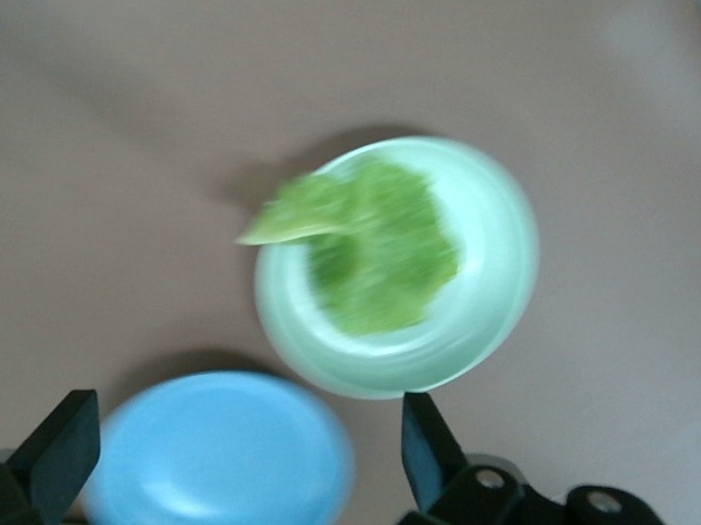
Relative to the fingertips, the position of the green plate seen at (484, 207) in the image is higher.
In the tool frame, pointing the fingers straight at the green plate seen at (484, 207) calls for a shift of 6 in right and 2 in up.
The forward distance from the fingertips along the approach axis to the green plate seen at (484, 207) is 9 in.
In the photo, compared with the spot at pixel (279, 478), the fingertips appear higher.
